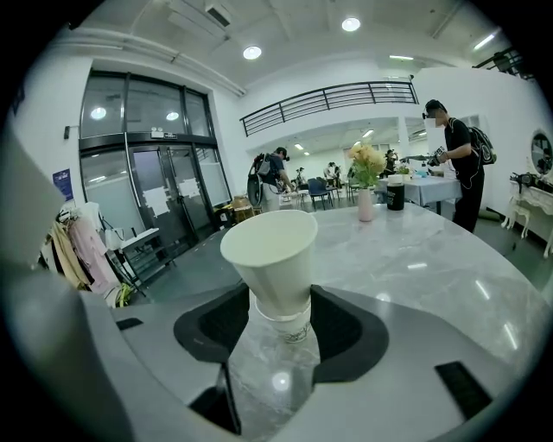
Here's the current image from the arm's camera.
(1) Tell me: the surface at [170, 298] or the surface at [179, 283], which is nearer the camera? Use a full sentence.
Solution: Between the surface at [179, 283] and the surface at [170, 298], the nearer to the camera turns out to be the surface at [170, 298].
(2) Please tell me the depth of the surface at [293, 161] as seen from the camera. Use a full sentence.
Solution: The camera sees the surface at [293, 161] at a depth of 19.4 feet.
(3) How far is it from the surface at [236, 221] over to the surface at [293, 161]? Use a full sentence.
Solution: The distance separating the surface at [236, 221] and the surface at [293, 161] is roughly 13.5 feet.
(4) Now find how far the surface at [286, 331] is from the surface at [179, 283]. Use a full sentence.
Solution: The estimated distance from the surface at [286, 331] to the surface at [179, 283] is 7.1 feet.
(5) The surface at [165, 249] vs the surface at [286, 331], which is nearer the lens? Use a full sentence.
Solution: Weighing the surface at [165, 249] against the surface at [286, 331] for camera distance, the nearer is the surface at [286, 331].
